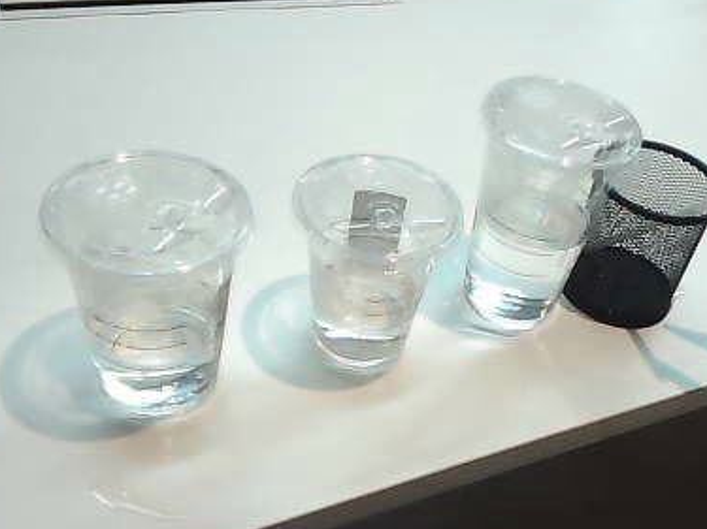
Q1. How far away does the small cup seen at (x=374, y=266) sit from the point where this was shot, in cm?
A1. 45.8

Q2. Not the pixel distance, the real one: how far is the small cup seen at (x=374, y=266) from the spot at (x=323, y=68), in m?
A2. 0.383

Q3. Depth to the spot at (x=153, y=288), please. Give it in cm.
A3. 41.1

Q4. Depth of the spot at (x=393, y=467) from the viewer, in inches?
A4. 18.8

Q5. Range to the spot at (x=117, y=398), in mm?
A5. 480

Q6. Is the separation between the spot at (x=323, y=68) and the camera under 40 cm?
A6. no

